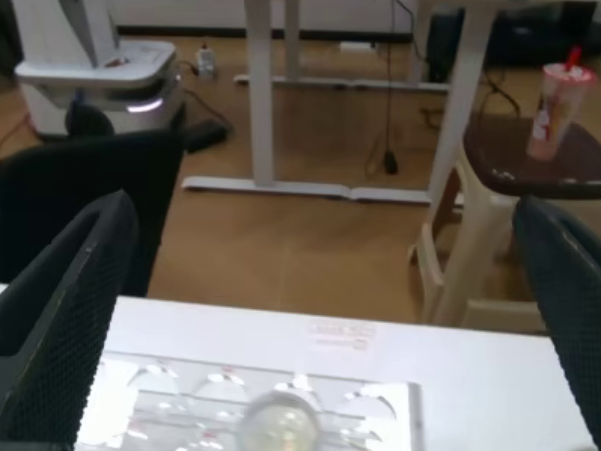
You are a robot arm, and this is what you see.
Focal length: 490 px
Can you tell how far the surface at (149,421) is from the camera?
1 foot.
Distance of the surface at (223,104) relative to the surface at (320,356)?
7 feet.
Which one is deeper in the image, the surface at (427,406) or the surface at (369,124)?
The surface at (369,124).
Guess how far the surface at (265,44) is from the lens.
5 feet.
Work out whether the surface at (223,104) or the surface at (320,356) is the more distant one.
The surface at (223,104).
